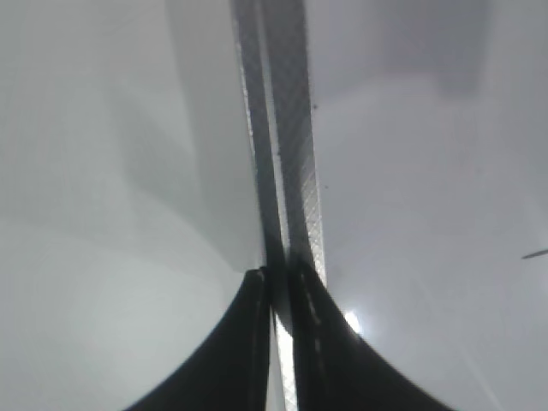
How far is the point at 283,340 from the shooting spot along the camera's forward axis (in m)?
0.14

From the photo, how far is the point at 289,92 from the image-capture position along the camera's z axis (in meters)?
0.11

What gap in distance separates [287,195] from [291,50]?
0.04m

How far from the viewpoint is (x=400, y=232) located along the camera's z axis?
0.420 feet

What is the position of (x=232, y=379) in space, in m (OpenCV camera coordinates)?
(-0.007, 0.030, 0.069)

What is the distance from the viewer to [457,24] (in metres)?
0.10

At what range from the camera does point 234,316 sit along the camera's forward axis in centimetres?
9.0

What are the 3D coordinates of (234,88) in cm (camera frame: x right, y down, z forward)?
(-1.1, -2.7, 11.1)

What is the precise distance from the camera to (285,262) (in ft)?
0.42

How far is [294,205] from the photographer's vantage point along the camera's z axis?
4.78 inches

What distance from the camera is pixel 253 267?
0.13 m

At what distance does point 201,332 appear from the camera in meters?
0.13

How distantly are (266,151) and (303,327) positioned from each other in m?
0.05

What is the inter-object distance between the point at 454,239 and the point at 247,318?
2.90 inches

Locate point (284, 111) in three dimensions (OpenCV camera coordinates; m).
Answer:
(0.003, -0.021, 0.112)
